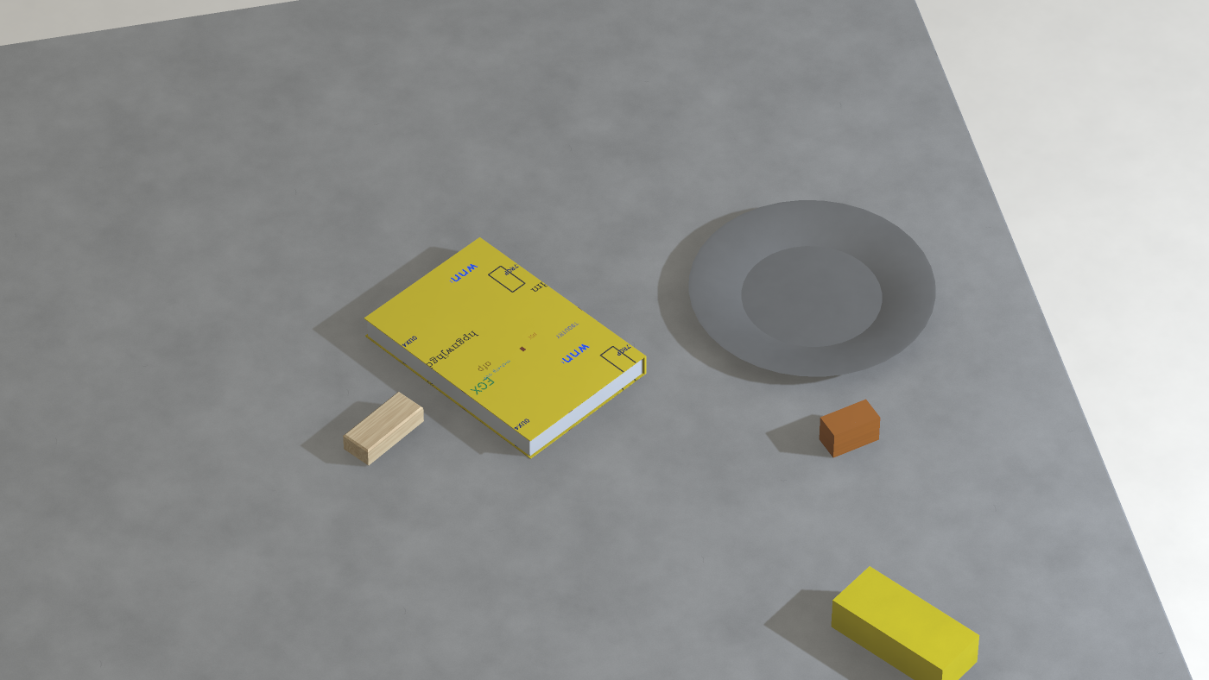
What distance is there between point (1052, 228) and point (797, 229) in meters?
1.045

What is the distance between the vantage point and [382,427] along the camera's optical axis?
378.9 cm

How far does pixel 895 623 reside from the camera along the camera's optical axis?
3627 mm

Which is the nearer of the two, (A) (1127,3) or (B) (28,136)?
(B) (28,136)

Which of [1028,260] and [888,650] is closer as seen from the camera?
[888,650]

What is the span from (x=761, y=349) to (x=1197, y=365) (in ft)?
3.518

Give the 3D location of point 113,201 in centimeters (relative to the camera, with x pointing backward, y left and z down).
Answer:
(-399.7, 42.2, -11.9)

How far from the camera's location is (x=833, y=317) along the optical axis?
153.33 inches

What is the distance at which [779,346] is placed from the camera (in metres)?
3.867

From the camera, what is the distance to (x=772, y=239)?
3953 millimetres

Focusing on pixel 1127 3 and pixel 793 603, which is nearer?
pixel 793 603

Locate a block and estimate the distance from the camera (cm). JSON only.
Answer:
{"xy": [849, 428], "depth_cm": 377.7}

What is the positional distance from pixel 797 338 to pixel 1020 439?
0.690ft

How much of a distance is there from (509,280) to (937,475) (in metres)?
0.404

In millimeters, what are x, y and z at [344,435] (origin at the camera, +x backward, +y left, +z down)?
(-3784, 212, 78)

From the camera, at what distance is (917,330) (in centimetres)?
386.9

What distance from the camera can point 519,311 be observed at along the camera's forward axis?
12.714ft

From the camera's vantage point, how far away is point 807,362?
384.9 centimetres
